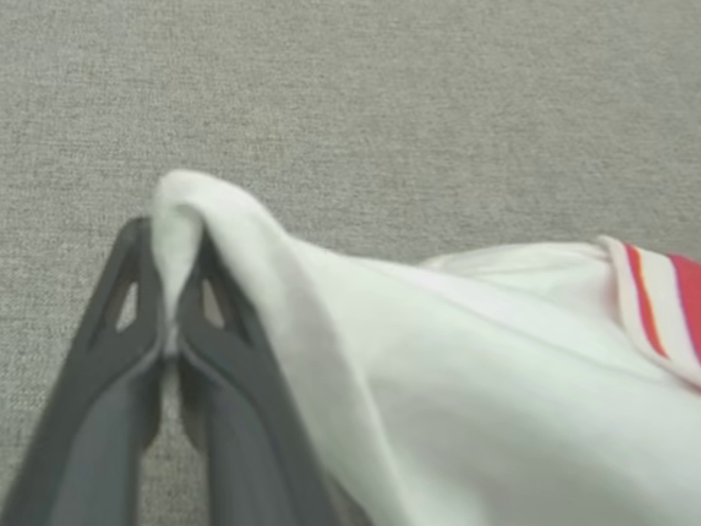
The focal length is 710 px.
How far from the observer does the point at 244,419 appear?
0.072m

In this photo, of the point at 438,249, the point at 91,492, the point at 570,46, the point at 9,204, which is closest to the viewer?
the point at 91,492

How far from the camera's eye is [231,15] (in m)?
0.266

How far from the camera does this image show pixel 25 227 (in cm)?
17.6

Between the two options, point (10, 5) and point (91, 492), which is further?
point (10, 5)

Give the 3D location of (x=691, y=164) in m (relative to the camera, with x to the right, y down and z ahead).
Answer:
(0.110, -0.034, 0.272)

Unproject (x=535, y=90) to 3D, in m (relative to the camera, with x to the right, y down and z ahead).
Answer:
(0.065, -0.063, 0.279)

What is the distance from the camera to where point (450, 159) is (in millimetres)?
240

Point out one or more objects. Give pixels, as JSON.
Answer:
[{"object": "sleeve", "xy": [518, 418]}]

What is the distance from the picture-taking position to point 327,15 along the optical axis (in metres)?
0.282

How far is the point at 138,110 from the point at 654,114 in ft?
0.611

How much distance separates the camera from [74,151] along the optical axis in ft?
0.646

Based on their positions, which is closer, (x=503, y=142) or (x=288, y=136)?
(x=288, y=136)

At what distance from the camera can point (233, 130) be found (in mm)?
221

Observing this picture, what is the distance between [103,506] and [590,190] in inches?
8.39

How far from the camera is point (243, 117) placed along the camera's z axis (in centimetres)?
22.7

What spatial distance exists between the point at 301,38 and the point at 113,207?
11.4 centimetres

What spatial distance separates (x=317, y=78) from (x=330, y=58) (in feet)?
0.047
